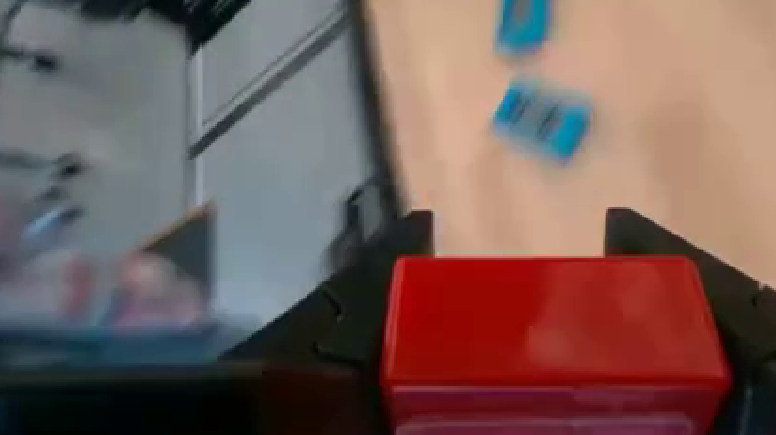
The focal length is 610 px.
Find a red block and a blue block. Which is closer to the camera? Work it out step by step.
Red block: at (554, 370), depth ≈ 5.9 cm
Blue block: at (524, 21), depth ≈ 45.1 cm
Compare the depths: 5.9 < 45.1
Closer to the camera: red block
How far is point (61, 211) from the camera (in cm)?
307.5
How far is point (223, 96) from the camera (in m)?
2.442
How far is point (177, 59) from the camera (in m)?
2.868
